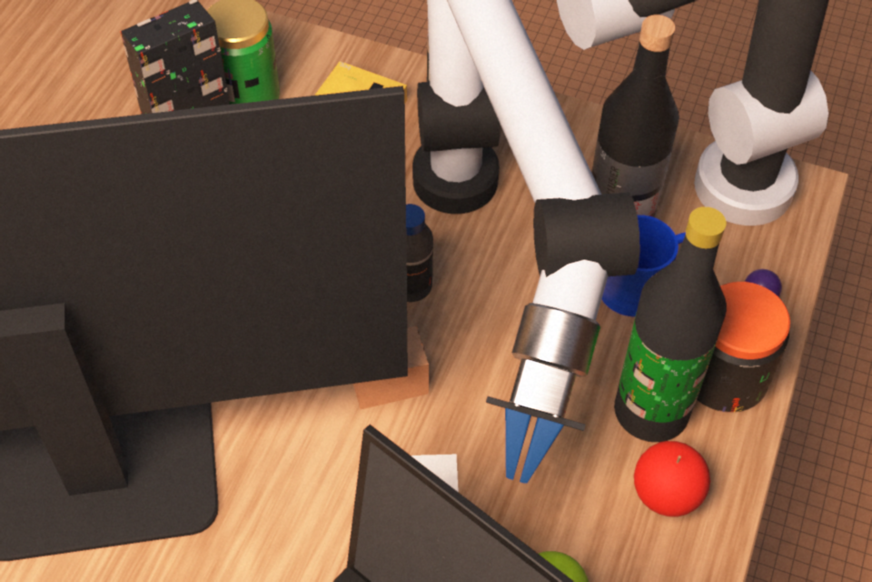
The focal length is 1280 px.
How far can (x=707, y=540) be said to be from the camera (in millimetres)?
1200

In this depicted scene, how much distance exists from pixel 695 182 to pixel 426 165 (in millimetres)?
305

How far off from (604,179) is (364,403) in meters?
0.33

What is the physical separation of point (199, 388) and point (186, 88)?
0.38m

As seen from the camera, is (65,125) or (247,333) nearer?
(65,125)

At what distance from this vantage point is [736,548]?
119.6 centimetres

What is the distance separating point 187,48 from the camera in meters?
1.33

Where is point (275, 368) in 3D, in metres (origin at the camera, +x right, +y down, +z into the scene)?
(-0.142, 0.069, 1.137)

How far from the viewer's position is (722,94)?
1330 mm

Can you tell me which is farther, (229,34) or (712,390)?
(229,34)

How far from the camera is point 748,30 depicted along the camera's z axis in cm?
256.0

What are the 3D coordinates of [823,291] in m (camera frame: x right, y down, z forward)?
(0.663, 0.001, 2.189)

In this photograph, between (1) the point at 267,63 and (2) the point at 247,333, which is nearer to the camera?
(2) the point at 247,333

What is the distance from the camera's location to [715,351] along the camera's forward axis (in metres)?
1.21

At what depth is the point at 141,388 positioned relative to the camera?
1128 millimetres

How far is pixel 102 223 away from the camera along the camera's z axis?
94.1 cm

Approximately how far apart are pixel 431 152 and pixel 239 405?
348mm
